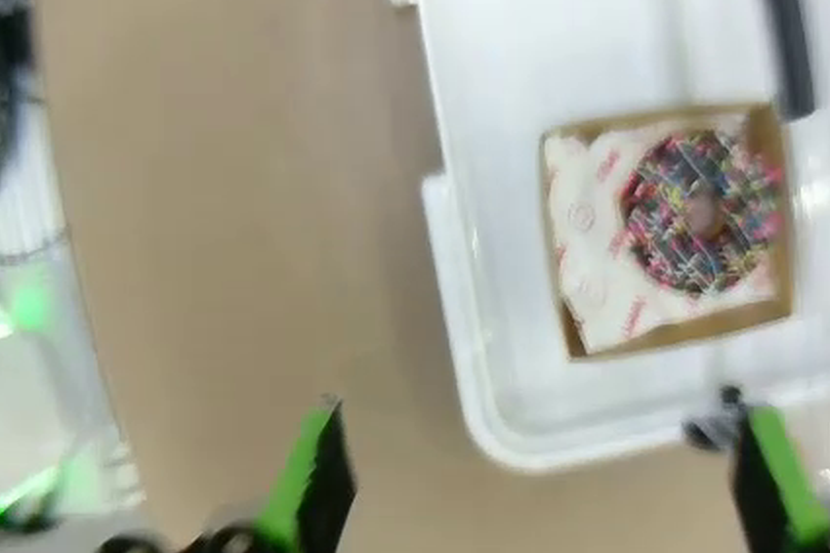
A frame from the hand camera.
Question: I'd like to know the width of the box.
1: 3.8 in
2: 2.5 in
3: 1.6 in
4: 5.8 in
Answer: 4

